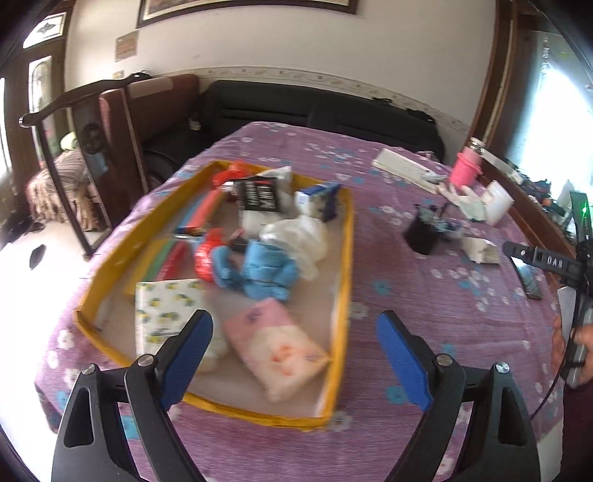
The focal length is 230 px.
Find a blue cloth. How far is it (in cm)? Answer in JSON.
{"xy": [270, 273], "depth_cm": 20.1}
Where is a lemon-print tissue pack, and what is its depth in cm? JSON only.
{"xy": [165, 305], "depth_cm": 14.8}
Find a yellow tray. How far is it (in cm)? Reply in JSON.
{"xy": [151, 226], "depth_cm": 23.4}
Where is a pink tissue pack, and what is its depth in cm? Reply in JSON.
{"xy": [277, 350], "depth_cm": 16.0}
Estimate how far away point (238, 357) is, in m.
0.172
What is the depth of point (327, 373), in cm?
16.7
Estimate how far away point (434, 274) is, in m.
0.292
